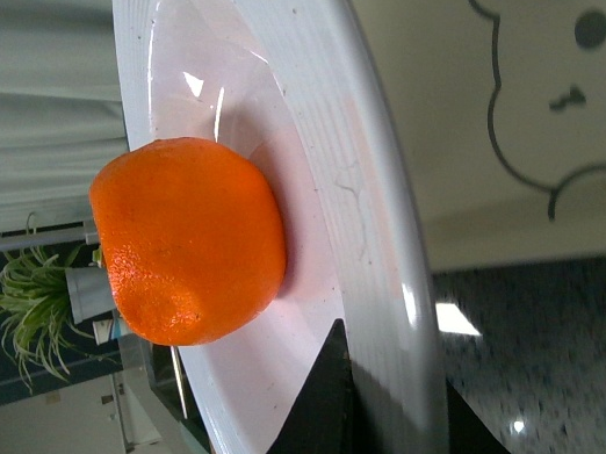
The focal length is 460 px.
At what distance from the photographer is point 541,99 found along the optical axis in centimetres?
13.4

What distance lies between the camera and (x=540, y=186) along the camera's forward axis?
0.456 feet

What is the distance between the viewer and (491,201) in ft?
0.51

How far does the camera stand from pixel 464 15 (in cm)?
15.2

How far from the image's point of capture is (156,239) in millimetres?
135

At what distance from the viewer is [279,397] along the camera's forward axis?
0.585ft

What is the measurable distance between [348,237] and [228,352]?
0.474 feet

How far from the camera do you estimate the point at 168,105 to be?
0.609 feet

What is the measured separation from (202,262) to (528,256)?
0.10m

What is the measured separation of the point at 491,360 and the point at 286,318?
8.0 cm

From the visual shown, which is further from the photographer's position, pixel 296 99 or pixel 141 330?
pixel 141 330

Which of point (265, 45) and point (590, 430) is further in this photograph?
point (590, 430)

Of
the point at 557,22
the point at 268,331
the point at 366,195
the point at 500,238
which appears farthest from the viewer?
the point at 268,331

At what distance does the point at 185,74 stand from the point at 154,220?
0.06 m

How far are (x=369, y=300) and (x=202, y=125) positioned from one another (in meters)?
0.14

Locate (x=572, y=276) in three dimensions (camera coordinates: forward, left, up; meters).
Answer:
(0.138, -0.082, -0.015)

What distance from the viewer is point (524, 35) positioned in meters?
0.14

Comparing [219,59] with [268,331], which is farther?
[268,331]

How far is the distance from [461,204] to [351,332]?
0.348 ft

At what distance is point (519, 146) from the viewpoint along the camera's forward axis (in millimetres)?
143

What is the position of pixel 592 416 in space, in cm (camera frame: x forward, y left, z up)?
(14.0, -9.0, -5.9)

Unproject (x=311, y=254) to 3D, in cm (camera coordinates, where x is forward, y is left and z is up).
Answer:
(14.9, -0.3, -0.9)

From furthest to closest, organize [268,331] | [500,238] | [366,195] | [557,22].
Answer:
1. [268,331]
2. [500,238]
3. [557,22]
4. [366,195]
